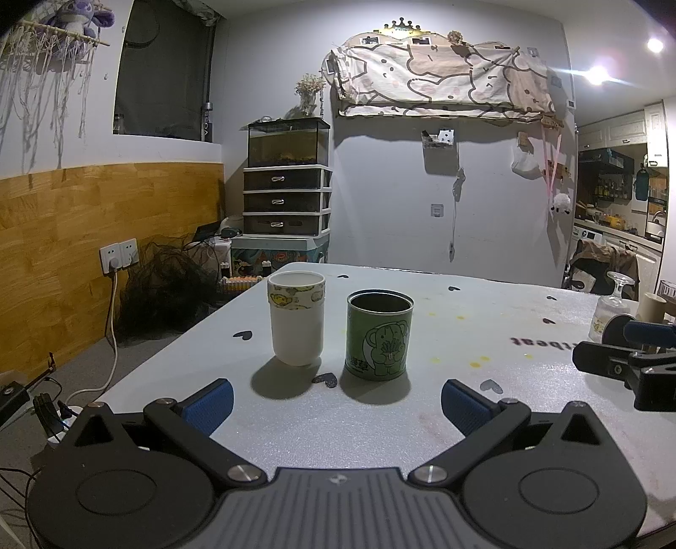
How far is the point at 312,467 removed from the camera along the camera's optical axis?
22.8 cm

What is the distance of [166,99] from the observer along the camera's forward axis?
96.9cm

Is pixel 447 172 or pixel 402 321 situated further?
pixel 447 172

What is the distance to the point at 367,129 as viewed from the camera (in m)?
1.185

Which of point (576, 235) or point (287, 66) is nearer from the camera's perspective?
point (287, 66)

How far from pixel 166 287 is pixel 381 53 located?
1264mm

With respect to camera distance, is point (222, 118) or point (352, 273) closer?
point (352, 273)

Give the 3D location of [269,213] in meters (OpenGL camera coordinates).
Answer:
(-0.268, 0.374, -1.188)

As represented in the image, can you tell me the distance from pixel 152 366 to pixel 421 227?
119.6 cm

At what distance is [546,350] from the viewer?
0.399 metres

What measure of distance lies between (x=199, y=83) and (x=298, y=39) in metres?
0.522

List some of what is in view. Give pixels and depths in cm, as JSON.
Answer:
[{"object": "socket", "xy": [119, 255], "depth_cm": 84.4}, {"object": "grey table", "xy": [422, 422], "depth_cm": 27.7}, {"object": "white cup", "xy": [296, 322], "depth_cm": 33.6}, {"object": "green tin", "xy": [379, 334], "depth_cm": 32.3}]

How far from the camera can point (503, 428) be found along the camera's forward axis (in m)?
0.074

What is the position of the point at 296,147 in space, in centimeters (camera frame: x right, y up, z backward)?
(-16.1, 63.0, -111.8)

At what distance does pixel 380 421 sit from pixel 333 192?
47.76 inches

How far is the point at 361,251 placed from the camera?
1.387 metres

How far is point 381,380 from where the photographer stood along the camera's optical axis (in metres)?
0.343

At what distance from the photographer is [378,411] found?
0.295 meters
